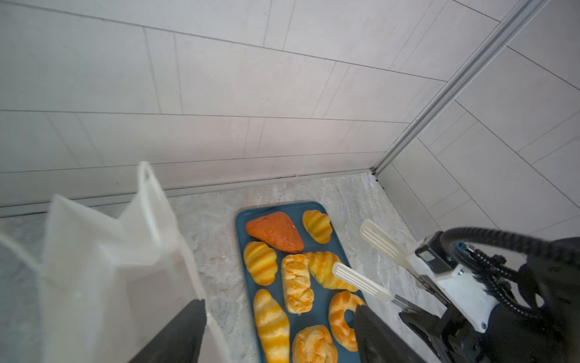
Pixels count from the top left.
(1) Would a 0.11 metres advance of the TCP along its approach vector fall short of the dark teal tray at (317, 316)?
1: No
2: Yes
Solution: 2
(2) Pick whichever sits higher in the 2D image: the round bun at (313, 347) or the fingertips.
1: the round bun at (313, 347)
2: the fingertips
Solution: 2
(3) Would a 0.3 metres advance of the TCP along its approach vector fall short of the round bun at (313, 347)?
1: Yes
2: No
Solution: 2
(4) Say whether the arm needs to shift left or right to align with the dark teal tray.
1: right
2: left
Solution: 1
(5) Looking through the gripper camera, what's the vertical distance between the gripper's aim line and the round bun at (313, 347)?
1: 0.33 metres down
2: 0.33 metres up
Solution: 1
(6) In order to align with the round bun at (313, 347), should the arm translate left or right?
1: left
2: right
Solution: 2
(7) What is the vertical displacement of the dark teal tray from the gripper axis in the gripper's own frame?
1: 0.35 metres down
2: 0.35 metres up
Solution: 1
